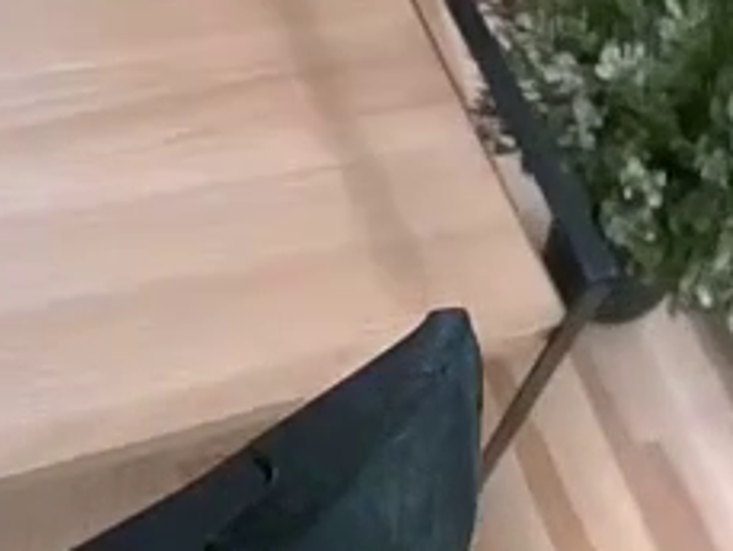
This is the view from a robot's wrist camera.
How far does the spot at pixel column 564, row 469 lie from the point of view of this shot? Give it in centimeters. 46.5cm
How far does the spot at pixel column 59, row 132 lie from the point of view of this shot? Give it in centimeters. 34.3cm
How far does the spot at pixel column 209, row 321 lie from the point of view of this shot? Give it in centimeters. 31.5cm
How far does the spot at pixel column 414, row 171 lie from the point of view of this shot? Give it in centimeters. 35.5cm
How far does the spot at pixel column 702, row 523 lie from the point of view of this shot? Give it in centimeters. 45.9cm
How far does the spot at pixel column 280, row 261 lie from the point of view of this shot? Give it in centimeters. 32.9cm
